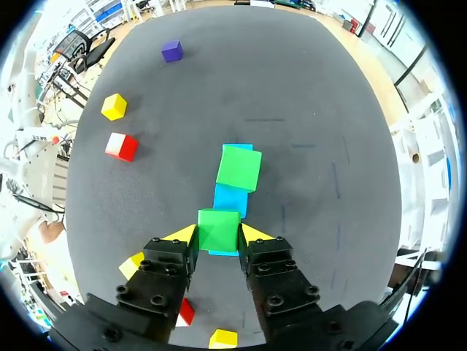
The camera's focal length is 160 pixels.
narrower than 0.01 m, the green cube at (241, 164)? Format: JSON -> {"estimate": false}
